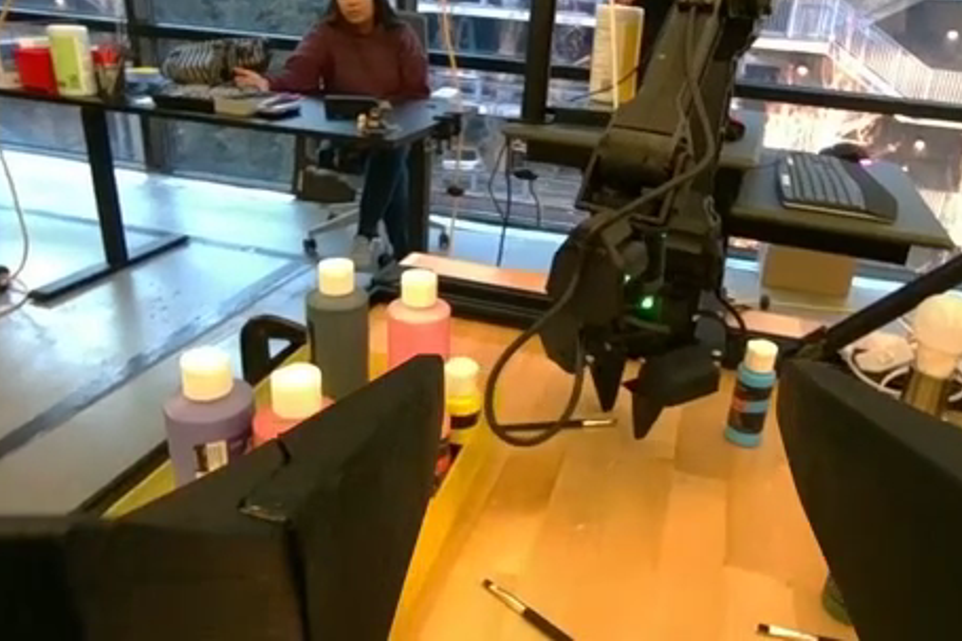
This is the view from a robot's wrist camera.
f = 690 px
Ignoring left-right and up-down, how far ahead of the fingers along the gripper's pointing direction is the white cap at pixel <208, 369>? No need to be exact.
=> Around 10 in.
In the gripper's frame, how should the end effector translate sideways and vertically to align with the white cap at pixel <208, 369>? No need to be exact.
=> 8 in left, then 5 in down.
